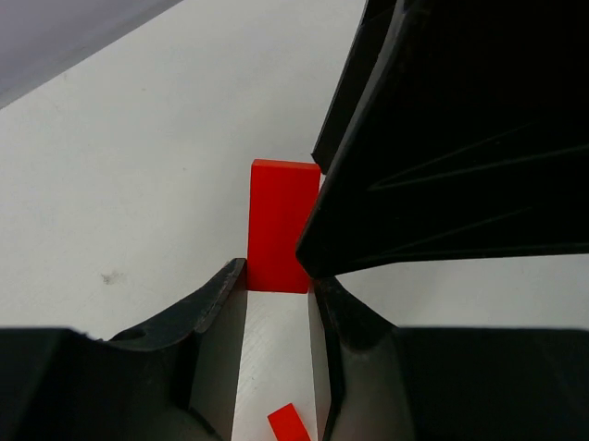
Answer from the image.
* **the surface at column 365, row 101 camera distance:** 0.08 m
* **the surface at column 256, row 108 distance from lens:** 0.45 m
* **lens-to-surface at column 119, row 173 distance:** 0.40 m
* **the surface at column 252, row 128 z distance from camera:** 0.44 m
